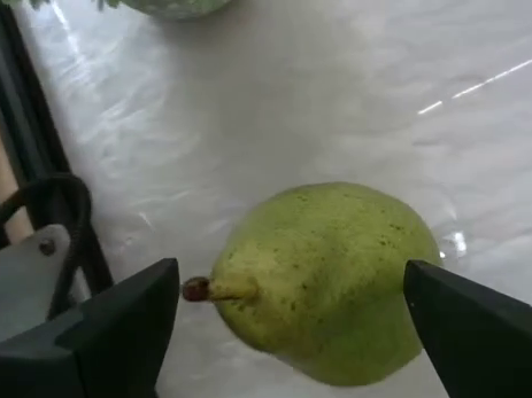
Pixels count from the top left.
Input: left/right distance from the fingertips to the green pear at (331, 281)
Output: right: 0.011 m
